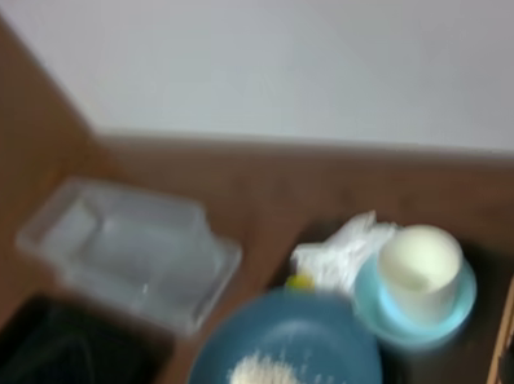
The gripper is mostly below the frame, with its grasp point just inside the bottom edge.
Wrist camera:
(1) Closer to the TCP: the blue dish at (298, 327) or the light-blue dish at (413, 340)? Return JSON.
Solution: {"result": "light-blue dish"}
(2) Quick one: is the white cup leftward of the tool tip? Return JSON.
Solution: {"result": false}
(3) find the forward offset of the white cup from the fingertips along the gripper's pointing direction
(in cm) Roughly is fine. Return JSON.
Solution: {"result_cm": 28}
